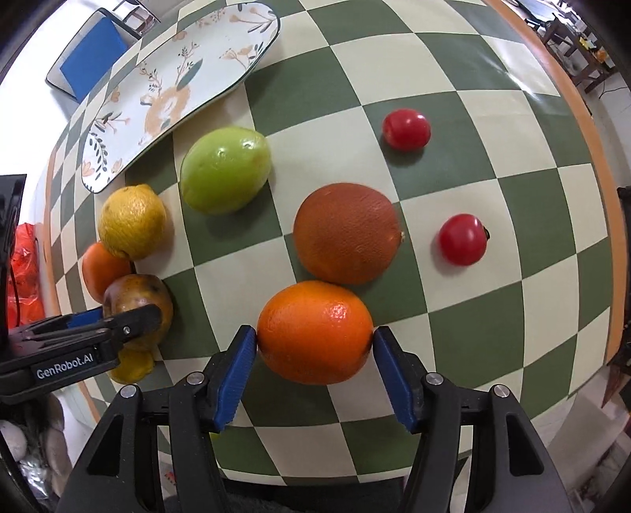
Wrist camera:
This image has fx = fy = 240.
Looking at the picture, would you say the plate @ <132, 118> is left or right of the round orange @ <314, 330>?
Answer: left
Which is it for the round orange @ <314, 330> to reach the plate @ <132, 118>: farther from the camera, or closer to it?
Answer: farther
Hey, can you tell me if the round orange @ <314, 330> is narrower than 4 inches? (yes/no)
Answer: Yes.
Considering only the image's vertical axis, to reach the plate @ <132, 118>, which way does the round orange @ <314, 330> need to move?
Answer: up
